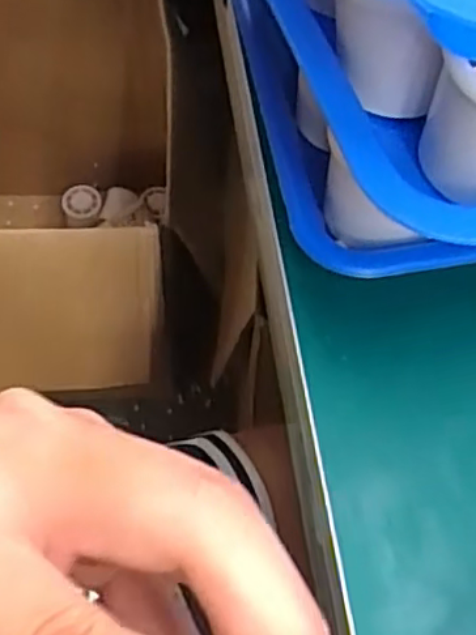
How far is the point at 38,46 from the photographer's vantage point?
0.958m

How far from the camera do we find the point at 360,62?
27.8 centimetres

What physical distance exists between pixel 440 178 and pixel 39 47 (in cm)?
82.3

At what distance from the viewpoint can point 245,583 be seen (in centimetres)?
13.8

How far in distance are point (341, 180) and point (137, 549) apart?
20.9 cm

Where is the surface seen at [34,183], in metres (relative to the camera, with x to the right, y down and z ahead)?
(-0.319, -0.213, 1.195)

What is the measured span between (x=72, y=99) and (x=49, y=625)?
1.003 metres

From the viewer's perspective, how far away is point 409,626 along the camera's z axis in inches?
10.46

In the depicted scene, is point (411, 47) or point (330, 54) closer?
point (411, 47)

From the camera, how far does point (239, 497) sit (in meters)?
0.148

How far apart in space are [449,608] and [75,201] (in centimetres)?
99.5

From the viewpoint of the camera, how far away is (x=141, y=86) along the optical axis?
101.2cm

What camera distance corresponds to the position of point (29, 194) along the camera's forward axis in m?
1.211

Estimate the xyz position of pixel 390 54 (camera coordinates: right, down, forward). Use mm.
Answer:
(55, -95, 266)

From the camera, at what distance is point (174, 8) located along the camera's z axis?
117.8 cm

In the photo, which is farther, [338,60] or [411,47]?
[338,60]

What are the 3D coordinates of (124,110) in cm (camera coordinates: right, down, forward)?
(-15.9, -29.3, 105.8)

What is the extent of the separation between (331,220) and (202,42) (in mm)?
1012

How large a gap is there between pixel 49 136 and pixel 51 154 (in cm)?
3.8

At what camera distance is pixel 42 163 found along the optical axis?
1.163 m
